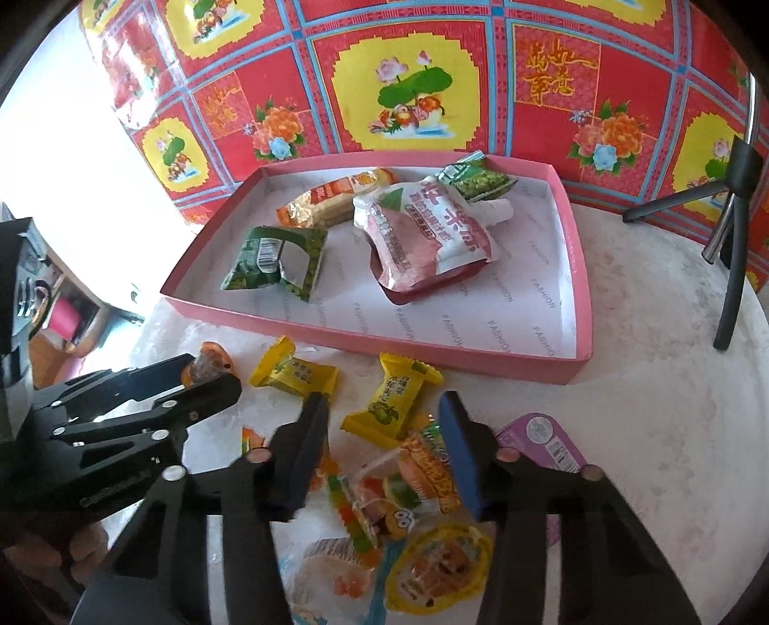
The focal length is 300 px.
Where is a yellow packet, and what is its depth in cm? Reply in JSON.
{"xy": [383, 421], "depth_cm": 12.3}
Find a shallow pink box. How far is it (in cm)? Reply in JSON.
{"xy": [519, 319], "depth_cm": 15.3}
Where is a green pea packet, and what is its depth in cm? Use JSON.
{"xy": [273, 255], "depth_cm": 16.6}
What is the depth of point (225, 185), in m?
0.291
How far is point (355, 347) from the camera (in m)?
0.147
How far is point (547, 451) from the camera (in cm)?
10.1
